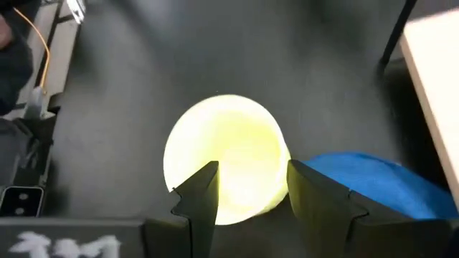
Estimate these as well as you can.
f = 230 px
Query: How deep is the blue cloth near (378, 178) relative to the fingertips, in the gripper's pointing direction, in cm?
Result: Approximately 5.9 cm
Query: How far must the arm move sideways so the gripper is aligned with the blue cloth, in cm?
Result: Right: 10.4 cm
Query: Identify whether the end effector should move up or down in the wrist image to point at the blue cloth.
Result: Down
